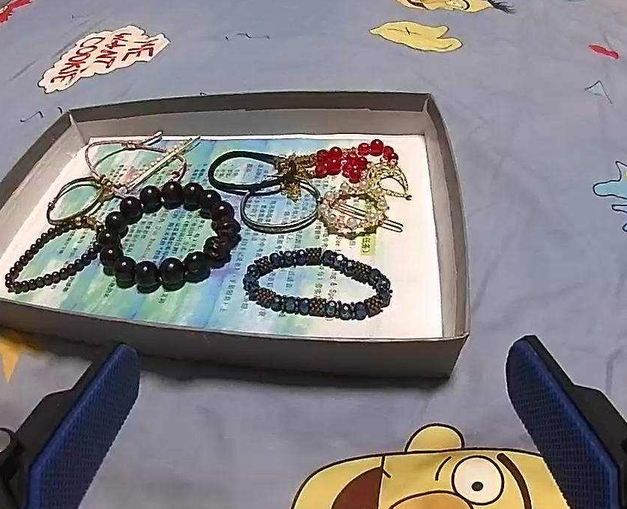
Along the camera's viewing axis, point (32, 245) is 265 mm out.
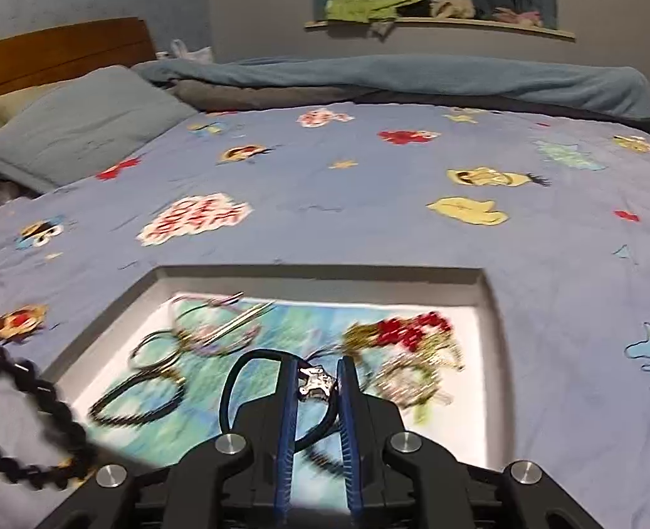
Along the camera's viewing axis, point (597, 222) is 385 mm out.
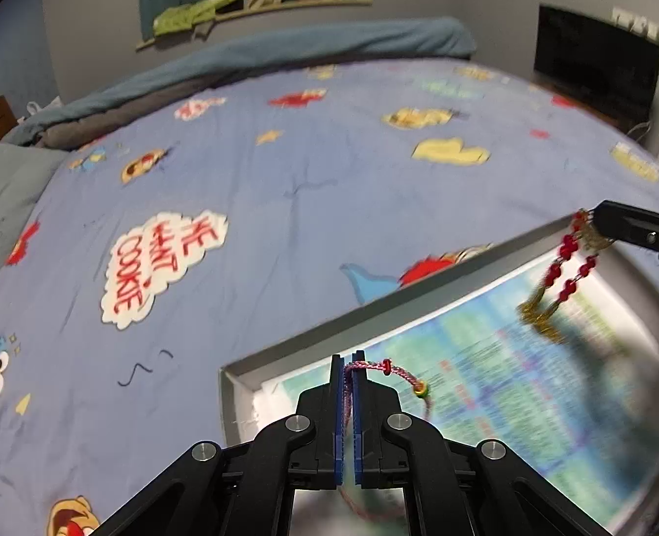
Along the camera's viewing axis, point (480, 348) is 168 mm out.
